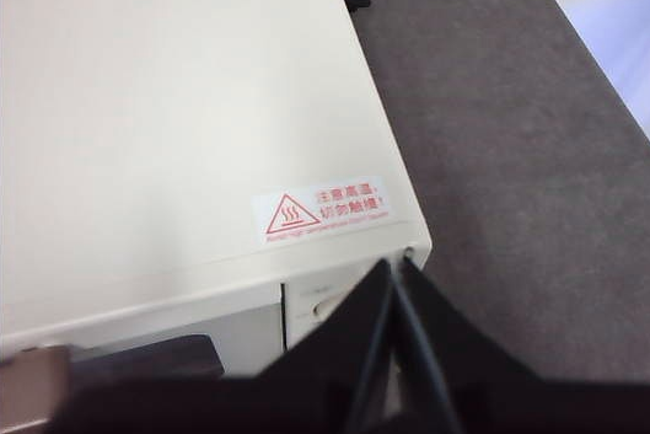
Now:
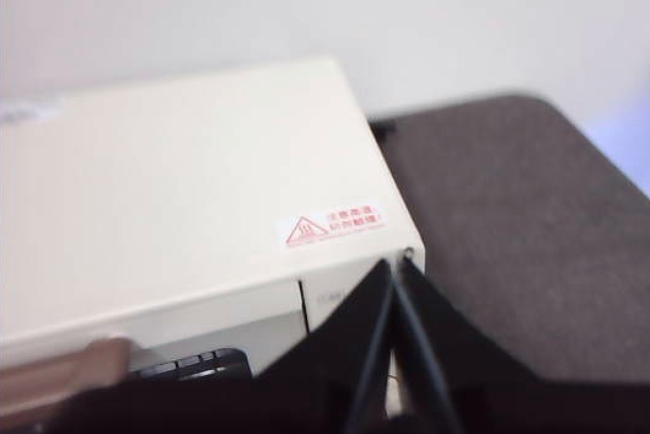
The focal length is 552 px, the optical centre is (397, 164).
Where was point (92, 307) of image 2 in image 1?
[19, 317]
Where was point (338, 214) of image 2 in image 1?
[330, 193]
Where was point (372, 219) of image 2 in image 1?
[373, 204]
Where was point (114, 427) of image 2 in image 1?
on the gripper
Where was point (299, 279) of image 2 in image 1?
[282, 282]
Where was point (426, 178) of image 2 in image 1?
[400, 66]
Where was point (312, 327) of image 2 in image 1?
[291, 318]
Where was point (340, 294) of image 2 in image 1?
[329, 289]
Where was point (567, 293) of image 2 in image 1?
[536, 214]
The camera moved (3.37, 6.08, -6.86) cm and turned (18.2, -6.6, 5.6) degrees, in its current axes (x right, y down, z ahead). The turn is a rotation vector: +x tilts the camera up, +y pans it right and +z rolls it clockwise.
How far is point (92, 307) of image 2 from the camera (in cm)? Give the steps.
Same point in image 1: (19, 317)
Lens distortion: small
Without the rotation = (19, 317) rotated by (-18.2, 6.6, -5.6) degrees = (81, 550)
Parallax in y = 550 − 307 = 243 px
Pixels from centre = 550 − 164 = 386 px
Depth = (focal length × move down − pixels from centre × move ahead) ÷ parallax = (552 × 6.08 − 386 × (-6.86)) ÷ 243 = (3356.16 − (-2647.96)) ÷ 243 = 6004.12 ÷ 243 = 24.7 cm
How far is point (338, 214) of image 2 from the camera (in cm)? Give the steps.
Same point in image 1: (330, 193)
Lens distortion: small
Without the rotation = (330, 193) rotated by (-18.2, 6.6, -5.6) degrees = (404, 381)
Parallax in y = 381 − 214 = 167 px
Pixels from centre = 381 − 164 = 217 px
Depth = (focal length × move down − pixels from centre × move ahead) ÷ parallax = (552 × 6.08 − 217 × (-6.86)) ÷ 167 = (3356.16 − (-1488.62)) ÷ 167 = 4844.78 ÷ 167 = 29.0 cm
